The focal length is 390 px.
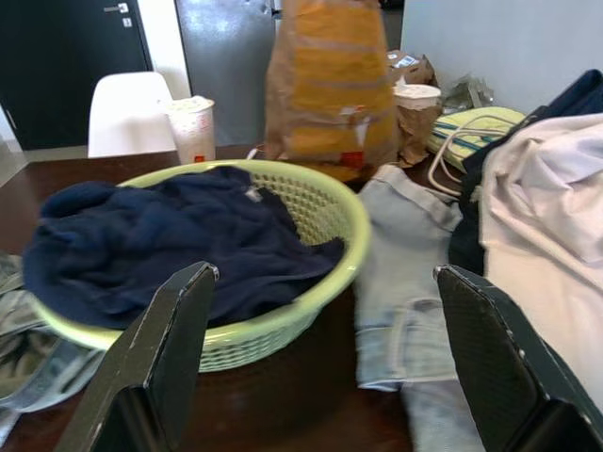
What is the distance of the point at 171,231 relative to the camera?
1.200ft

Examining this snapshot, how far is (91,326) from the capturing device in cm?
27.2

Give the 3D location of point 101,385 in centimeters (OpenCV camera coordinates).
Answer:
(-3.5, 2.7, 6.6)

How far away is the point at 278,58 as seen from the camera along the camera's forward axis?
539 mm

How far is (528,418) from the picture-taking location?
0.07 meters

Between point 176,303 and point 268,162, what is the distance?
1.460ft

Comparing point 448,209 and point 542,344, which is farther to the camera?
point 448,209

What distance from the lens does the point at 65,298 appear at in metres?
0.28

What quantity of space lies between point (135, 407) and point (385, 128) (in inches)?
22.65

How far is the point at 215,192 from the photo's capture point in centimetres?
42.1

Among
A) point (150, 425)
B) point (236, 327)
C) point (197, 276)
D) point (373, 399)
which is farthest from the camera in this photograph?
point (373, 399)

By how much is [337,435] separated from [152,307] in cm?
26.9

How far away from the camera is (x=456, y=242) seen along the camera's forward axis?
42.0 cm

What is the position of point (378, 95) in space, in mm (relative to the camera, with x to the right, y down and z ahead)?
(100, -180, 538)

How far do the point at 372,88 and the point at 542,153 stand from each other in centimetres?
26.5

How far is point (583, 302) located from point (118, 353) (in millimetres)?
316

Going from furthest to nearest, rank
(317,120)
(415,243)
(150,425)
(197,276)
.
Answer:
(317,120) > (415,243) > (197,276) > (150,425)

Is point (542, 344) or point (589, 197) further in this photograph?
point (589, 197)

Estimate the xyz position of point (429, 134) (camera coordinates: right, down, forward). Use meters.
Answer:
(0.225, -0.168, 0.711)

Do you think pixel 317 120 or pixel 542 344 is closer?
pixel 542 344

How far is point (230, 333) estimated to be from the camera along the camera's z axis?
10.43 inches

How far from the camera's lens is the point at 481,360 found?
85mm

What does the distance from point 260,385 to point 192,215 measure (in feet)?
0.57
